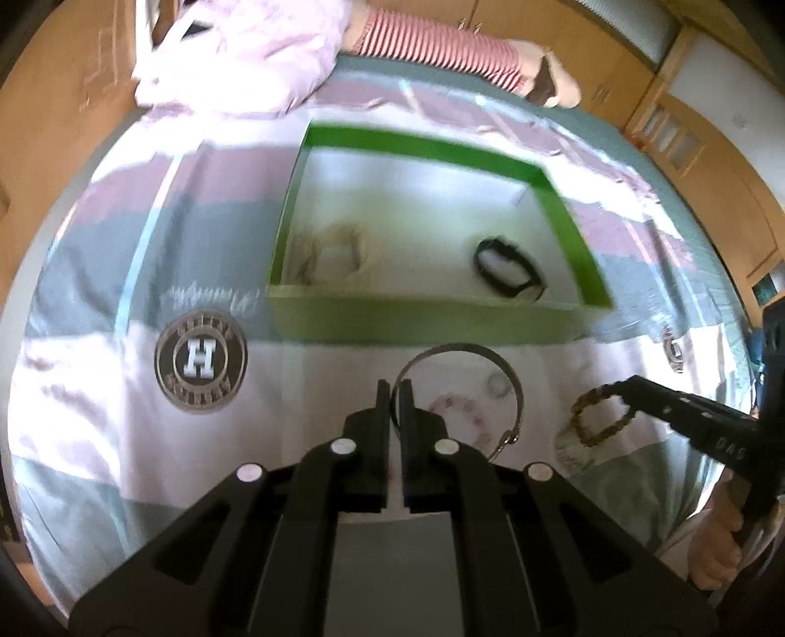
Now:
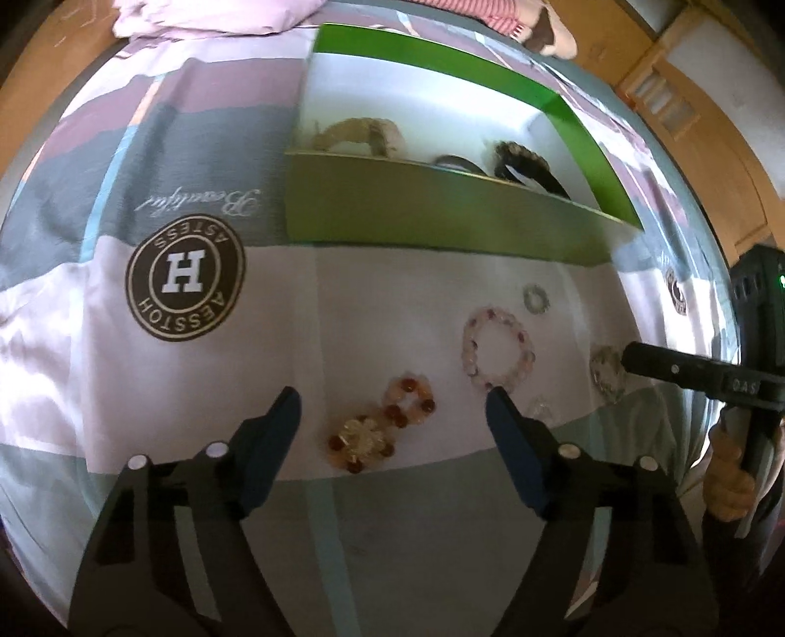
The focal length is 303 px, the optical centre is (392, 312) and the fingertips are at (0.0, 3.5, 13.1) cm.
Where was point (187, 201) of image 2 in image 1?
[201, 295]
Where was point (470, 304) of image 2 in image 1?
[432, 393]
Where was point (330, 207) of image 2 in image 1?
[312, 322]
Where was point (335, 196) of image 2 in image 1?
[314, 317]
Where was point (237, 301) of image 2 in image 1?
[240, 386]
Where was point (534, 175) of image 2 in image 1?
[513, 259]
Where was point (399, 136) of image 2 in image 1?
[376, 241]
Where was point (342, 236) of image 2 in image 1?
[324, 337]
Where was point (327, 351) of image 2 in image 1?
[308, 431]
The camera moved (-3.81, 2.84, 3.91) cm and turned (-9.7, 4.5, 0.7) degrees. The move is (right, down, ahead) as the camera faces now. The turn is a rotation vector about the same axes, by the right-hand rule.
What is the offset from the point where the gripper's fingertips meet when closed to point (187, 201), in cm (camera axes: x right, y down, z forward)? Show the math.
Match in image 1: (201, 295)
Lens distortion: too large to triangulate
Estimated depth ~ 16.0 cm
Right of the camera ~ -13.9 cm
Down from the camera ~ -7.5 cm
From the fingertips = (right, down, depth) - fingertips = (-13.9, -7.5, 16.0) - (0.0, 3.5, 13.1) = (-13.9, -11.0, 2.9) cm
Between the fingers? no
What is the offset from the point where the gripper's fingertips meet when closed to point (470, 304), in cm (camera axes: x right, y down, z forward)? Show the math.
Match in image 1: (432, 393)
Lens distortion: small
Corrected for the turn = (432, 393) rotated by (9.7, -4.5, -0.7) degrees = (408, 339)
Parallax in x = 408 - 470 = -62 px
Pixels from centre = 408 - 392 = 16 px
Depth = (focal length * move right - pixels from centre * move ahead) / parallax = (303 * (-3.81) - 16 * 3.91) / (-62) = (-1154.43 - 62.56) / (-62) = -1216.99 / (-62) = 19.6 cm
Right of the camera ~ 5.2 cm
Down from the camera ~ -0.5 cm
From the fingertips = (right, down, depth) - fingertips = (5.2, -0.5, 19.6) - (0.0, 3.5, 13.1) = (5.2, -4.0, 6.5) cm
Between the fingers? no
